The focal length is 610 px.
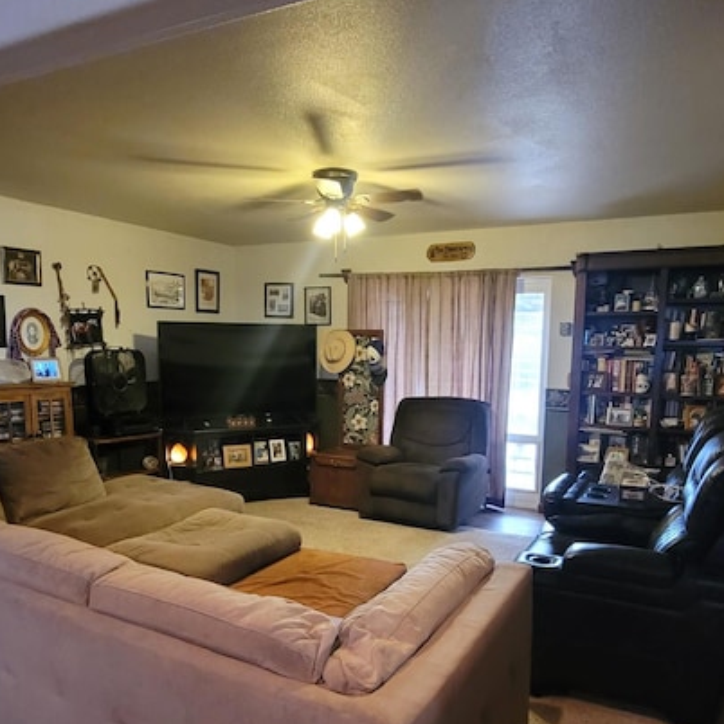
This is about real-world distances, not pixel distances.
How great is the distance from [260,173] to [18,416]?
2.33 meters

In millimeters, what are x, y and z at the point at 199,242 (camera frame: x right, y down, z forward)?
(-1578, -1127, 6038)

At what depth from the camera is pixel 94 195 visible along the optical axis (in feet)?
13.8

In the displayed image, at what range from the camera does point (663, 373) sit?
4453 mm

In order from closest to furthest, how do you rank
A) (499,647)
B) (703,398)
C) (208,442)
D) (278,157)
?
(499,647)
(278,157)
(703,398)
(208,442)

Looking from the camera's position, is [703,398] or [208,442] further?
[208,442]

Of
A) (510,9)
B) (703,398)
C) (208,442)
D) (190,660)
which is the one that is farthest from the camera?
(208,442)

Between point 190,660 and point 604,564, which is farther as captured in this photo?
point 604,564

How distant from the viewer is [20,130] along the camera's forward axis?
2892 mm

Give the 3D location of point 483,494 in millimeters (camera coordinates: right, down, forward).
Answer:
(996, 1098, 4884)

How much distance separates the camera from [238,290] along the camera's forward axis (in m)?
6.51

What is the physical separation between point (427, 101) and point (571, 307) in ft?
9.65

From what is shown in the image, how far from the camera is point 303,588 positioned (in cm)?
229

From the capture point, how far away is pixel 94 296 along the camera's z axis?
4.97m

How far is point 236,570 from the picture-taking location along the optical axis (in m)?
2.48

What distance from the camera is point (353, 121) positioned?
2.71 metres

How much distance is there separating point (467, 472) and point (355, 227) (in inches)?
81.0

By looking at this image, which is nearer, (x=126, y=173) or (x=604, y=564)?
(x=604, y=564)

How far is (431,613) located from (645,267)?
383 cm

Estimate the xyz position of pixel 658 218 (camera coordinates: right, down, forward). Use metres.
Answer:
(2.22, -1.05, 4.72)

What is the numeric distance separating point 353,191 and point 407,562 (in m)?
2.30

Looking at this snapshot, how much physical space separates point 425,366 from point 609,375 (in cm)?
155

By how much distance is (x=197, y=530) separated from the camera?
2.89 m
